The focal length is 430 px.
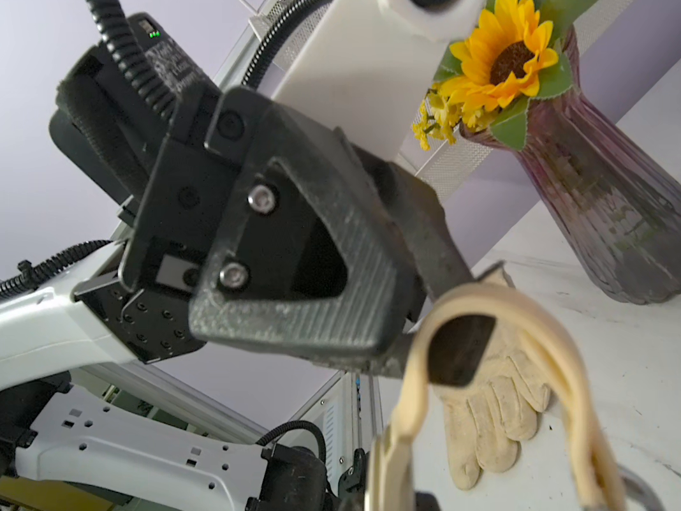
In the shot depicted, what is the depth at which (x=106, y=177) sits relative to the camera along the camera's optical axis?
8.57 inches

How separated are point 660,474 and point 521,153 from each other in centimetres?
23.1

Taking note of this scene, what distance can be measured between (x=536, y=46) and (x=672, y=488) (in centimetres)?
28.0

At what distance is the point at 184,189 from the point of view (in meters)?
0.142

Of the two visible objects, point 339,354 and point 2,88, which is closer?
point 339,354

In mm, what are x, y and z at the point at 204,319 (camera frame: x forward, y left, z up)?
(119, 36, -16)

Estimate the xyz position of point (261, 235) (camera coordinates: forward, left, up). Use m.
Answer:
(0.122, 0.021, 0.005)

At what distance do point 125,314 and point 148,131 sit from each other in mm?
102

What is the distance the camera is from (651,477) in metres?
0.271

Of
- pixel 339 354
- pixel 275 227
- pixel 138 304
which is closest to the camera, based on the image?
pixel 339 354

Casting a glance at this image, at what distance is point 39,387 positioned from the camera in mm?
385

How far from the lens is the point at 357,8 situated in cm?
13.7

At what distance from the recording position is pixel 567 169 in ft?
0.992

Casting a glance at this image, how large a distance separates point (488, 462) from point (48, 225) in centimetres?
64.9

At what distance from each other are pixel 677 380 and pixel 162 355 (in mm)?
356

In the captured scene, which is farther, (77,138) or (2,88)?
(2,88)

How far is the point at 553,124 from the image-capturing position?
28.4 cm

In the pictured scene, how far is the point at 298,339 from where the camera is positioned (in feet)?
0.287

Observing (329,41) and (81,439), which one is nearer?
(329,41)

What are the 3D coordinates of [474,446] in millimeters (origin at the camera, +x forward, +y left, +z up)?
(400, -132, -174)

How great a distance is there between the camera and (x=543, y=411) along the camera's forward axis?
0.365 meters

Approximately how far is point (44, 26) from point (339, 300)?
62.1 centimetres

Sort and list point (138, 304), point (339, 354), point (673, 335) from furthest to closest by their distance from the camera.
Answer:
point (673, 335) > point (138, 304) > point (339, 354)
